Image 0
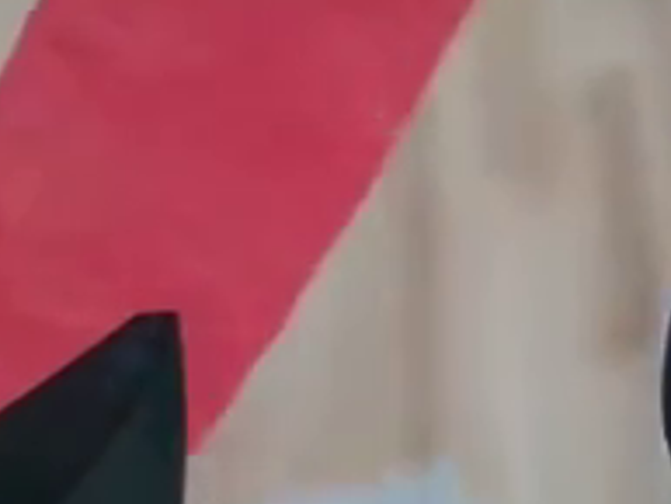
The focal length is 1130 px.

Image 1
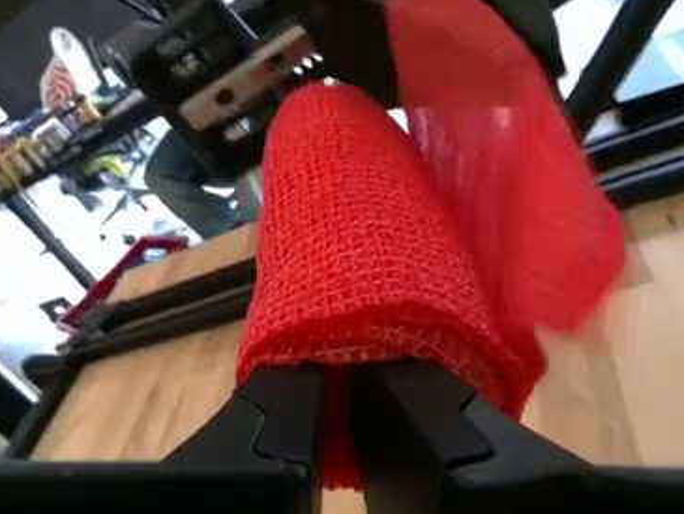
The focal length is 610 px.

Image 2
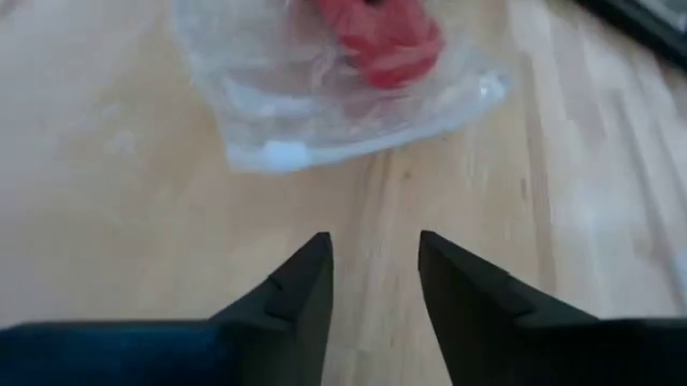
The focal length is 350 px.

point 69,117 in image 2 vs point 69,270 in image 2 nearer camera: Point 69,270 in image 2.
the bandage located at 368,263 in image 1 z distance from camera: 98 mm.
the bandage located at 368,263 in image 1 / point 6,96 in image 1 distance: 3975 mm.
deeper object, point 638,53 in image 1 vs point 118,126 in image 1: Point 118,126 in image 1.
